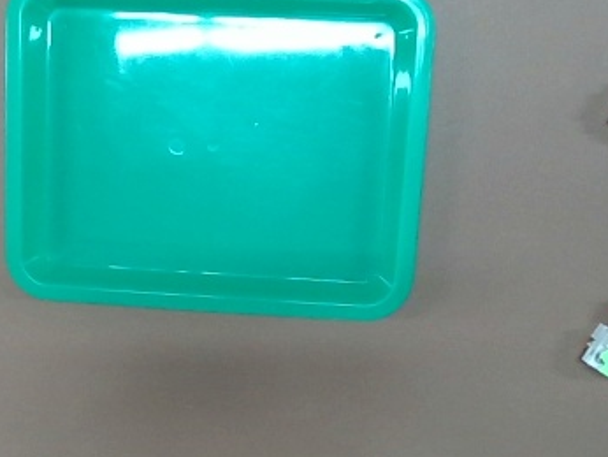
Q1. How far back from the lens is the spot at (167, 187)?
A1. 21.9 in.

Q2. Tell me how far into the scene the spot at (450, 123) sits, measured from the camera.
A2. 22.3 in.

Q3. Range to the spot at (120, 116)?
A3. 21.5 in.

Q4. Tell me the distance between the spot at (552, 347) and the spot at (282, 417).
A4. 9.2 in.

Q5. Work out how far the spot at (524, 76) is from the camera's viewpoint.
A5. 22.2 in.

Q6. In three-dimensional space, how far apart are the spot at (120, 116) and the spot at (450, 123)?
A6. 10.5 in.

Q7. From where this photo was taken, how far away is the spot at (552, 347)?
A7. 23.7 in.

